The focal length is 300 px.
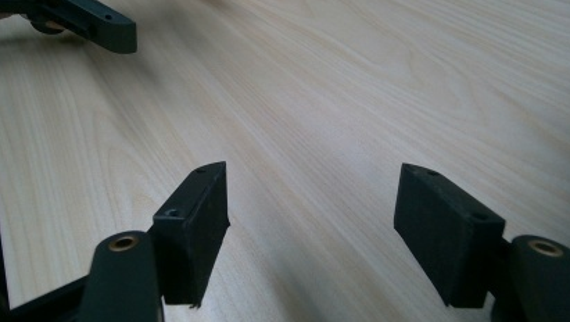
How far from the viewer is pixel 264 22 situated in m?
0.231

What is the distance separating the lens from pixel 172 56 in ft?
0.739

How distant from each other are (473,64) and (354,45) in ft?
0.237

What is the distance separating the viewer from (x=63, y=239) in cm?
15.2

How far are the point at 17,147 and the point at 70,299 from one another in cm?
19.2

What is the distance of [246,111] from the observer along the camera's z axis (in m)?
0.183

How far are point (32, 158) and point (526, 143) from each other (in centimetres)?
27.9

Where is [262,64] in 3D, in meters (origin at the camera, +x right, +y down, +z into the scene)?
(-0.015, -0.066, 0.205)

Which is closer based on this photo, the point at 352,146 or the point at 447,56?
the point at 352,146

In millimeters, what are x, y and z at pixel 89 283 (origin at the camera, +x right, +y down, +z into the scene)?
(-36, 22, 54)

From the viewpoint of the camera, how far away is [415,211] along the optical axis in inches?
3.50

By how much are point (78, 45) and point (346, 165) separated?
0.252 meters

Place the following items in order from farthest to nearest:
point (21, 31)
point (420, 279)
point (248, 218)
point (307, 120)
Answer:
1. point (21, 31)
2. point (307, 120)
3. point (248, 218)
4. point (420, 279)

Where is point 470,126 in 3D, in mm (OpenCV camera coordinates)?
(95, -17, 155)

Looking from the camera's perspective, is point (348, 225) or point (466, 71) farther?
point (466, 71)

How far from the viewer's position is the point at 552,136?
145mm

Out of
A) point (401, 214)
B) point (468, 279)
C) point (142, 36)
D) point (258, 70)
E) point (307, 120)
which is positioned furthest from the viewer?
point (142, 36)

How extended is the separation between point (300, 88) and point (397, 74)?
0.194 ft

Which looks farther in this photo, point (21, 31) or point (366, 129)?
point (21, 31)

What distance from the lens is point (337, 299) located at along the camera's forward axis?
120mm

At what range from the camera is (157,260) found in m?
0.070

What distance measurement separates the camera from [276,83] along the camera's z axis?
0.192 metres

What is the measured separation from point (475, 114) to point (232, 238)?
5.50 inches
